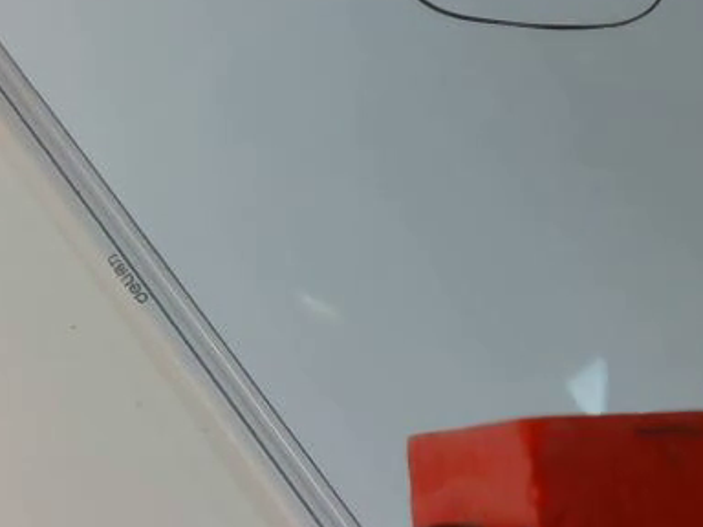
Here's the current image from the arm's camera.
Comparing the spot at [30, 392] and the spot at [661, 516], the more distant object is the spot at [30, 392].
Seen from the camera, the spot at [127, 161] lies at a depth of 0.414 meters.
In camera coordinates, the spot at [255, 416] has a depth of 0.380 meters.
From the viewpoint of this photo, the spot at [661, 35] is 0.441 meters away.
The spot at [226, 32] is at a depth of 0.436 meters.
